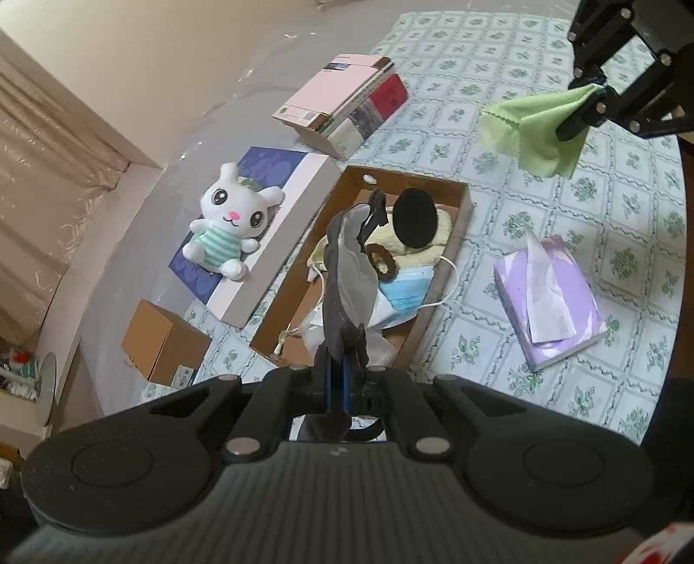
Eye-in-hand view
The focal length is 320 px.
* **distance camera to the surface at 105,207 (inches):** 56
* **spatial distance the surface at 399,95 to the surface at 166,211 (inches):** 30
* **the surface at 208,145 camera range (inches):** 38
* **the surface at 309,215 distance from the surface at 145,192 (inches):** 37
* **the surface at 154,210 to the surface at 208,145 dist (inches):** 11
